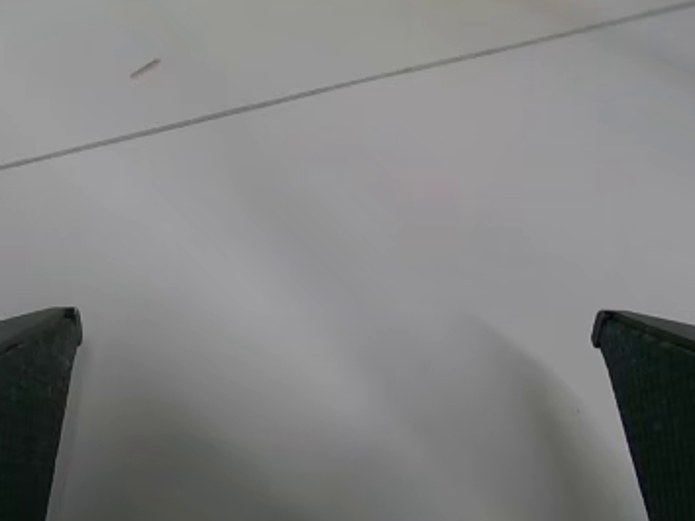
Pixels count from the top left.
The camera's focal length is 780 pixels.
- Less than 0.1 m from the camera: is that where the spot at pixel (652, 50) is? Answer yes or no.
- no
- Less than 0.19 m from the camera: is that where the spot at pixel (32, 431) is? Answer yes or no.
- yes
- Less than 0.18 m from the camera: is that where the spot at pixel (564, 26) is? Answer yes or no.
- no
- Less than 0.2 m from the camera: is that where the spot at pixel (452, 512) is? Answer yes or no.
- yes
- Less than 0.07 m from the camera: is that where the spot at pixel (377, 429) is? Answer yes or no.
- no
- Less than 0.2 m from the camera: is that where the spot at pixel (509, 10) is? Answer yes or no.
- no
